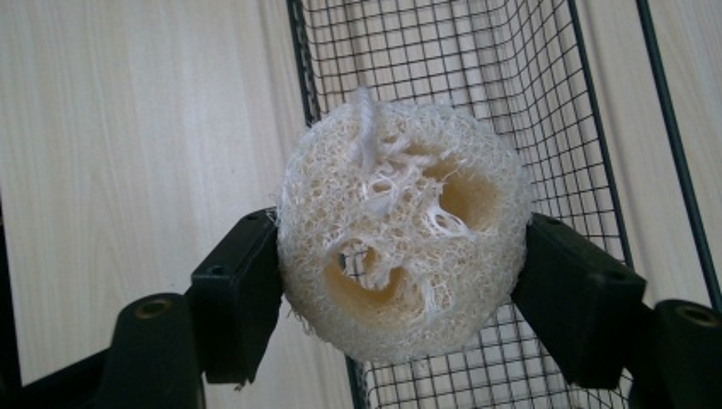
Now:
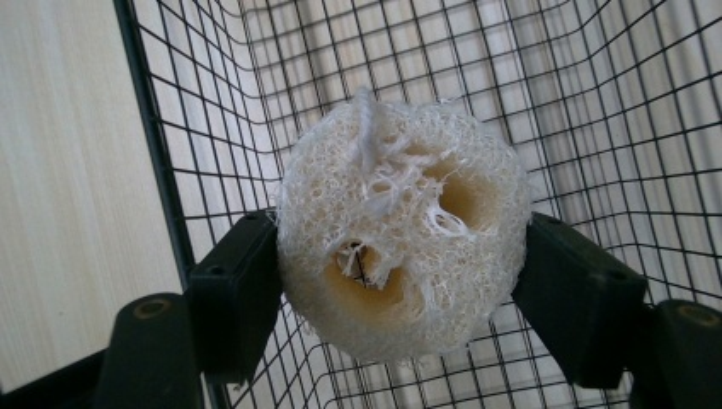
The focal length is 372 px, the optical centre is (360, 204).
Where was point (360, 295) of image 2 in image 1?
moved
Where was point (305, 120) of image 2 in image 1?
hidden
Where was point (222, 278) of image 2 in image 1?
on the gripper
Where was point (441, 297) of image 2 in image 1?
moved
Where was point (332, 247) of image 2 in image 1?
moved
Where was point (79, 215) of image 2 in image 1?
[194, 215]
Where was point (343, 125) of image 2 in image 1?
moved
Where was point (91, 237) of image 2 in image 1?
[201, 231]
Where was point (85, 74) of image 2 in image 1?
[210, 119]
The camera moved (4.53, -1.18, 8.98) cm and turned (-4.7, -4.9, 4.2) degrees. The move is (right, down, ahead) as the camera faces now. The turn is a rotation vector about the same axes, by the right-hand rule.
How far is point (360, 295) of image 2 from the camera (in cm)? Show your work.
Match in image 1: it moved, so can't triangulate
Estimated depth ≈ 7.6 cm
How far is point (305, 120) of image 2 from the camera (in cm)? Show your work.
Match in image 1: hidden, so can't triangulate
Estimated depth ≈ 17.1 cm
